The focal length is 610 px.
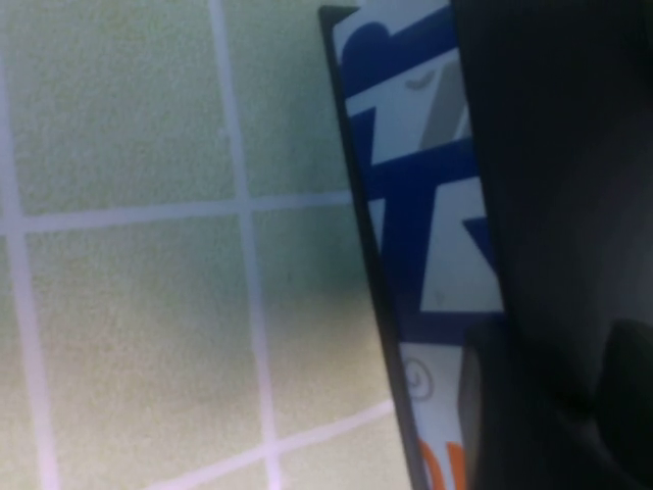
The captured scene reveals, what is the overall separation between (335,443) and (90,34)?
91mm

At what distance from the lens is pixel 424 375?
0.125 m

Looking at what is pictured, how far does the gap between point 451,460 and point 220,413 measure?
4.6cm

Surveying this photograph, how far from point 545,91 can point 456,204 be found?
0.025 m

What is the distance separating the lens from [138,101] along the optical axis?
109 millimetres

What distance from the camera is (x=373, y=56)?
12.1 cm

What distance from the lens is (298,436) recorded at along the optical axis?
0.124 meters

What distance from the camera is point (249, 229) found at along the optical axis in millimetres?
120

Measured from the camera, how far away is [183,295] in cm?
11.1

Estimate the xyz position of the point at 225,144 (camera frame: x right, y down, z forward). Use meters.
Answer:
(-0.018, -0.021, 0.118)

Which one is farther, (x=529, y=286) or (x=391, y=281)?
(x=391, y=281)

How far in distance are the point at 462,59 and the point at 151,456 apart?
87 millimetres

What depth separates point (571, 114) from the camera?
111mm

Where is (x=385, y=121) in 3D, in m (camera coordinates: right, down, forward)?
(0.013, -0.026, 0.122)

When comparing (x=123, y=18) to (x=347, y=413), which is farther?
(x=347, y=413)

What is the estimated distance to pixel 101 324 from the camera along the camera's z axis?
0.103 metres

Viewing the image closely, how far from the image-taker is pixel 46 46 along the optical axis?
0.329ft

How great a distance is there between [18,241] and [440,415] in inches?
3.27

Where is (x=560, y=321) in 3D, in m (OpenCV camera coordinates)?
(0.041, 0.012, 0.103)

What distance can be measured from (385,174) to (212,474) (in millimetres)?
67

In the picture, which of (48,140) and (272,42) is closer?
(48,140)
